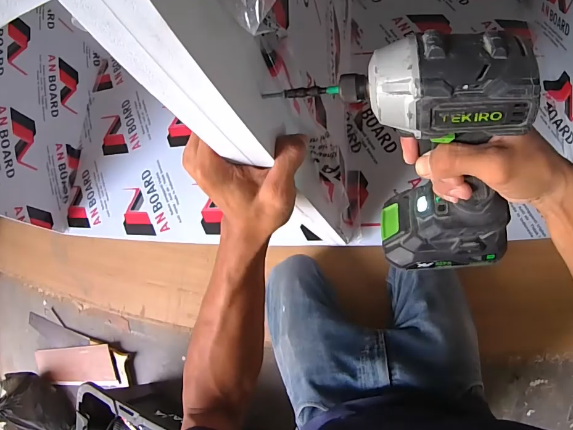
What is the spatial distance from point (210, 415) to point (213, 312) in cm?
11.1

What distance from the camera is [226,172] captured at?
0.277 m

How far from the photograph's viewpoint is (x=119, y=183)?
3.071ft

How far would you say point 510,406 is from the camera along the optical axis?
2.292ft

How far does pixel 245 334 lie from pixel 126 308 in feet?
2.318

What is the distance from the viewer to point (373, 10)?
849 millimetres

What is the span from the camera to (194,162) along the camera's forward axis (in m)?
0.280

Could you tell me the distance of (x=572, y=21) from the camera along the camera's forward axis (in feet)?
1.770

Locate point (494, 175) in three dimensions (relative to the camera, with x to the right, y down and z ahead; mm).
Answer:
(132, -24, 217)

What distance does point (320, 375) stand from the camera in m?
0.575

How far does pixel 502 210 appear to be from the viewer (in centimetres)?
29.1

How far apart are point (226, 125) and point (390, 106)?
0.315ft

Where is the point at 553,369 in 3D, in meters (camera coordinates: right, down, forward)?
(0.604, 0.394, 0.690)

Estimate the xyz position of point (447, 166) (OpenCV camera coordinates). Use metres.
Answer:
(0.104, -0.031, 0.230)

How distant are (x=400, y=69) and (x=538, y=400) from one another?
88.9 cm

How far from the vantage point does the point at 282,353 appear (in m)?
0.637

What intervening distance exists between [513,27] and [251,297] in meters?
0.868
